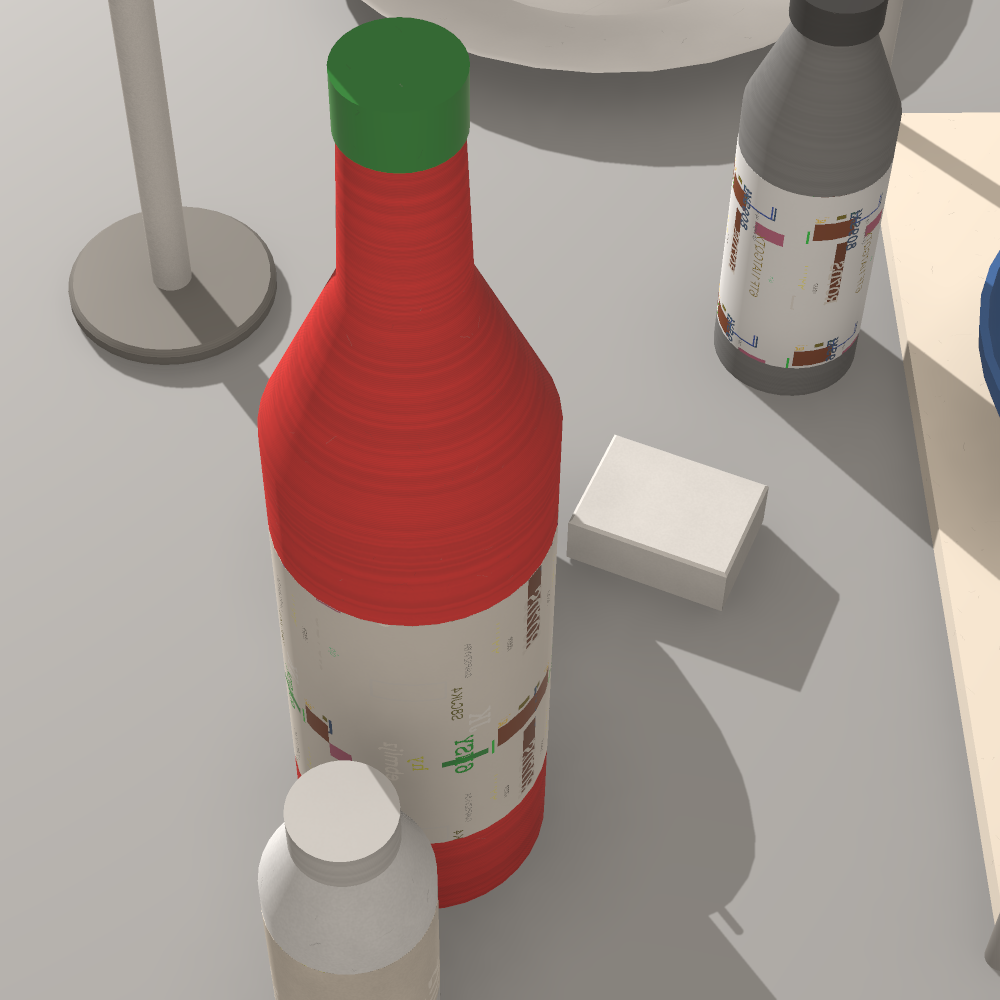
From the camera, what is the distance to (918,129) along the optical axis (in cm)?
89.1

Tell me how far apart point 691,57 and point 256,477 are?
0.828 feet

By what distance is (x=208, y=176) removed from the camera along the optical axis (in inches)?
34.95

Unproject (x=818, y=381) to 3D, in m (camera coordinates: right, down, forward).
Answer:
(0.114, -0.042, 0.818)

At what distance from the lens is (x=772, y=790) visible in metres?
0.721

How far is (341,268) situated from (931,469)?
12.88 inches

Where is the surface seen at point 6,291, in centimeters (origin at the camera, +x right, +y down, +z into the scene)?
(-18.3, -7.7, 84.9)

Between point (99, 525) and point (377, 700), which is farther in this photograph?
point (99, 525)

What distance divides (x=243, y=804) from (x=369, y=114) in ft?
0.998

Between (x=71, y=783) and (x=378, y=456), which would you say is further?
(x=71, y=783)

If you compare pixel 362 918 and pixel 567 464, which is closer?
pixel 362 918

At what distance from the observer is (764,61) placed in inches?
29.10

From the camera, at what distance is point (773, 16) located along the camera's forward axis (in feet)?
3.027

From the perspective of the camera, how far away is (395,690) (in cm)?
59.9

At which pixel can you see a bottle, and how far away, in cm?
(807, 199), 74.5 cm

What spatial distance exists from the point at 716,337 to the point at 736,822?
19.7cm

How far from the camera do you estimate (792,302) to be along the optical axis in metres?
0.783

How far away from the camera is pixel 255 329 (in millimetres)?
836
